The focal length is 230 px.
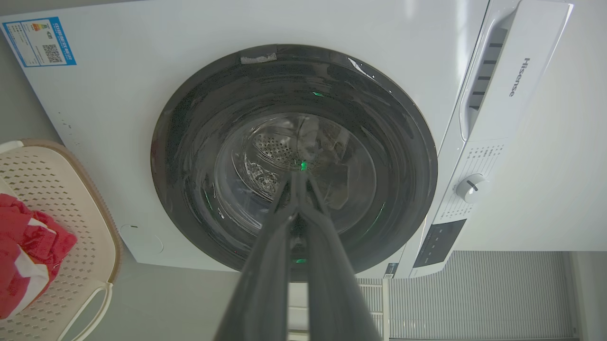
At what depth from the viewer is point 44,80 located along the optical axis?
378mm

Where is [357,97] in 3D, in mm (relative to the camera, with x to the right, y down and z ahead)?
(80, -96, 335)

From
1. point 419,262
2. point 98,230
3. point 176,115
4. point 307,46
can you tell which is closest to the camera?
point 307,46

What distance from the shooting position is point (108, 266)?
0.43 metres

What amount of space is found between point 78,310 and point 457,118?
0.73m

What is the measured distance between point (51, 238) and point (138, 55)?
34.8cm

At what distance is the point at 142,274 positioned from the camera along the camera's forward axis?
69.2 cm

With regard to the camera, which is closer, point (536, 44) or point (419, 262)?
point (536, 44)

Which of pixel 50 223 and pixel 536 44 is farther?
pixel 50 223

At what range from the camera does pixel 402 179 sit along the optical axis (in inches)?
15.80

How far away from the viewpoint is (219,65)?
1.027ft

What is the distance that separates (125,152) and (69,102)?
124mm

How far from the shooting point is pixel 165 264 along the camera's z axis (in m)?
0.65

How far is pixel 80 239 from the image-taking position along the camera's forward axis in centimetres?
43.3

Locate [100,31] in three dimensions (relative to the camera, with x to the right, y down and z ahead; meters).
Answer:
(-0.301, -0.199, 0.329)

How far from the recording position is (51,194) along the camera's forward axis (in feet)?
1.27

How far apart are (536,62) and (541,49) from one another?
0.79 inches

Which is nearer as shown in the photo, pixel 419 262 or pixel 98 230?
pixel 98 230

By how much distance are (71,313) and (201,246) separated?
0.761 feet

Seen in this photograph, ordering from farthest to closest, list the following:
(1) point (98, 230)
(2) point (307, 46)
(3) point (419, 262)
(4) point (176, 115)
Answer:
1. (3) point (419, 262)
2. (1) point (98, 230)
3. (4) point (176, 115)
4. (2) point (307, 46)

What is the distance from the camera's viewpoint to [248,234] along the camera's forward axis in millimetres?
511

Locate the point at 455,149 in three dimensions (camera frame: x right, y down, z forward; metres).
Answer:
(0.282, -0.025, 0.420)

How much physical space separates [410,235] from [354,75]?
32.6 centimetres
